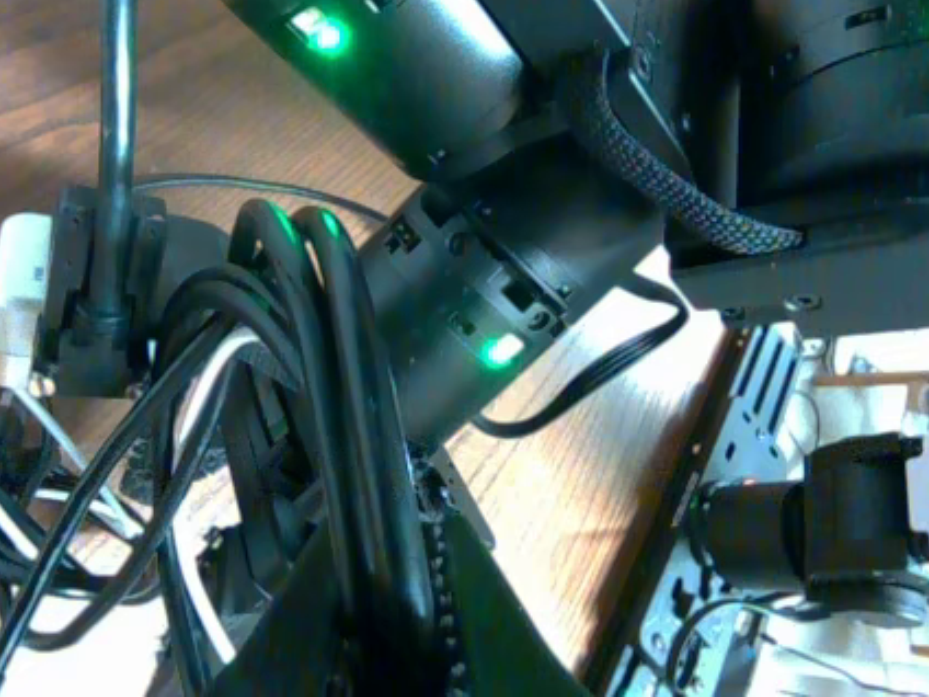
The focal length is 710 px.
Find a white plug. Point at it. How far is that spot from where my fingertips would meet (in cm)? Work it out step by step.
Where the fingertips would meet: at (390, 555), depth ~ 9.5 cm
White plug: at (25, 235), depth ~ 15.5 cm
Forward = object depth - fingertip depth = 15.5 - 9.5 = 6.0 cm
Right of the fingertips ~ -8.1 cm
Down from the fingertips ~ -4.9 cm
Total distance = sqrt(forward**2 + right**2 + down**2) = sqrt(6.0**2 + (-8.1)**2 + (-4.9)**2) = 11.2 cm
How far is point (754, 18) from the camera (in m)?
0.152
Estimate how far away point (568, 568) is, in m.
0.419
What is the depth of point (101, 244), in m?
0.151
